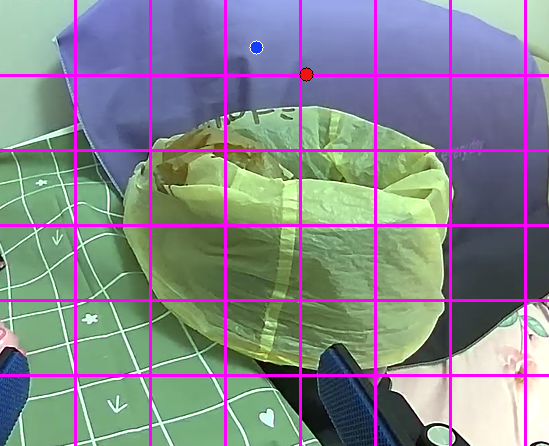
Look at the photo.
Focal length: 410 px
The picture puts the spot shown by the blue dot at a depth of 0.466 metres.
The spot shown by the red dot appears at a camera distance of 0.497 metres.
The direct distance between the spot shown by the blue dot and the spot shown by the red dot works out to 0.073 metres.
